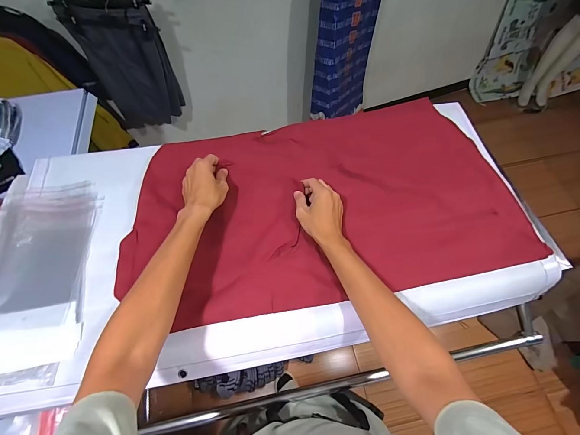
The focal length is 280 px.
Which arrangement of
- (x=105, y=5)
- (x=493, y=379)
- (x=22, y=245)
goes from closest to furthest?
(x=22, y=245) < (x=105, y=5) < (x=493, y=379)

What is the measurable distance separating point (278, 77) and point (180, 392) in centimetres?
169.1

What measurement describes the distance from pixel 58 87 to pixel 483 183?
1383 millimetres

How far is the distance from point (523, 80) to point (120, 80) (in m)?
2.591

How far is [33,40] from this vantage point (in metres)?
1.041

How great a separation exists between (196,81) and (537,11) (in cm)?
217.8

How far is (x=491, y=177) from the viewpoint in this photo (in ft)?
1.840

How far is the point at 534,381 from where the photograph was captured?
4.093 ft

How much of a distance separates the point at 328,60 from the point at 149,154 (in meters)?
1.063

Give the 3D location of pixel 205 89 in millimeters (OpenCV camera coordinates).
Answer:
(-467, -704, 1537)

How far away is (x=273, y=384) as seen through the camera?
50.23 inches

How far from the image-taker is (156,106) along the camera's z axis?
1282 millimetres

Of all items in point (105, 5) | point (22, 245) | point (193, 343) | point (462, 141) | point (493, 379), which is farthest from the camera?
point (493, 379)

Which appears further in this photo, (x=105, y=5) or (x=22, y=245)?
(x=105, y=5)

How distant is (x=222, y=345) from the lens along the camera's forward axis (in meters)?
0.448

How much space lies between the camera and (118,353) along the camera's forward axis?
1.040ft

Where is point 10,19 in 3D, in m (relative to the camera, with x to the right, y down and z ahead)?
(-1.000, -0.709, 0.996)

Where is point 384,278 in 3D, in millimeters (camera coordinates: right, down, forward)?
(169, 110, 499)

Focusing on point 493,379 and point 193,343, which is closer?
point 193,343

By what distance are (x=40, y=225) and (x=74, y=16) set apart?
0.870m

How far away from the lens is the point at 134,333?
338mm

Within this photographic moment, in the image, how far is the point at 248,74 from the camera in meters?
1.563

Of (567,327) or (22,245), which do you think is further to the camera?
(567,327)
